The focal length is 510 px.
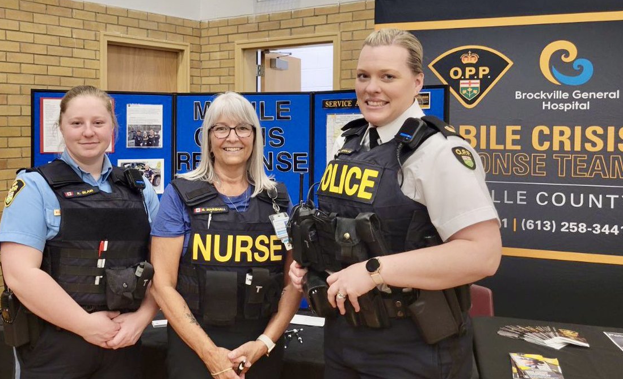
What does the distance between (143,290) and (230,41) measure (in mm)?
4464

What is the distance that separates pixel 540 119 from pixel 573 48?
522 mm

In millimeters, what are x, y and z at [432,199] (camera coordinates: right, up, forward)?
(292, -23, 1232)

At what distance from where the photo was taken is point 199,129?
3672mm

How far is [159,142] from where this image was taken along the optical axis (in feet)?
12.2

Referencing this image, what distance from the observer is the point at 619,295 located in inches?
137

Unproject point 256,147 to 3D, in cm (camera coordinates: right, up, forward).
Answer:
(-19, 15, 178)

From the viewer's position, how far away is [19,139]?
4392mm

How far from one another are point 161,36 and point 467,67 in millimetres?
3285

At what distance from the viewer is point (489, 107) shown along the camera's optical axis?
374 centimetres

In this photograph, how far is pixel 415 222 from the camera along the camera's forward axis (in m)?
1.28

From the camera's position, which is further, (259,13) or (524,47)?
(259,13)

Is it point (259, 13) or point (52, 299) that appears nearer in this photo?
point (52, 299)

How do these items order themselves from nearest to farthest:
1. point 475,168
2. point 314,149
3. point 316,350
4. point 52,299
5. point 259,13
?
point 475,168, point 52,299, point 316,350, point 314,149, point 259,13

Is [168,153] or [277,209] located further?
[168,153]

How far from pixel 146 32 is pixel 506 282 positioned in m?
4.20

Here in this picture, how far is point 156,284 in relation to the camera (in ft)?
5.44

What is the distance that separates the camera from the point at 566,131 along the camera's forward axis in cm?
357

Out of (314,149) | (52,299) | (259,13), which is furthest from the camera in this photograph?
(259,13)

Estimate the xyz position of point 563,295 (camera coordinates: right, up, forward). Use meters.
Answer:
(1.79, -0.75, 3.62)

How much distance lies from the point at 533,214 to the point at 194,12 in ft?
13.7

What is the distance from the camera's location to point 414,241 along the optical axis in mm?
1290

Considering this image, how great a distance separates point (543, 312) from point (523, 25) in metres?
2.06
